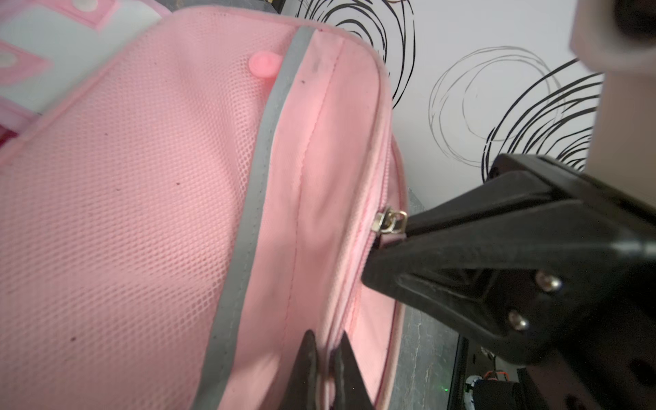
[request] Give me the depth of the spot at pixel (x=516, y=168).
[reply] 11cm
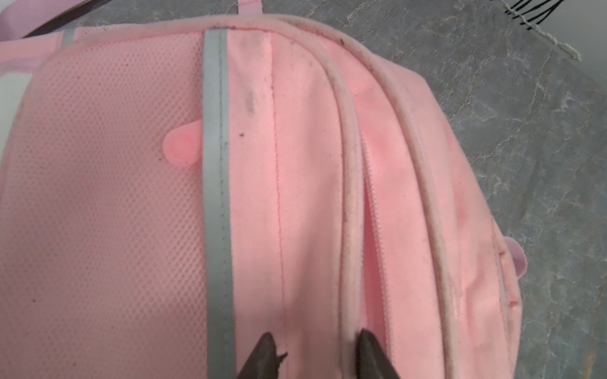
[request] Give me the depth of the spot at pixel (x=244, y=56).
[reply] 12cm
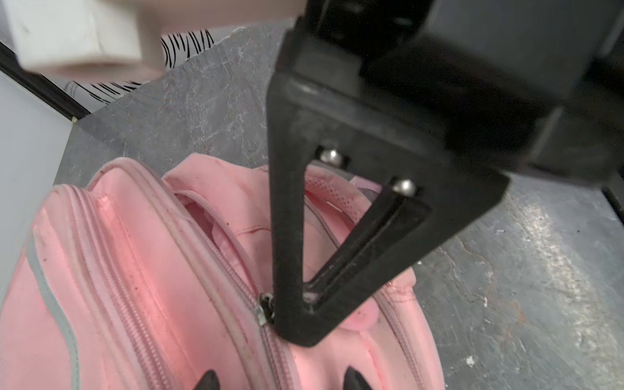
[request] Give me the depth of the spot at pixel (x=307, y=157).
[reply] 8cm
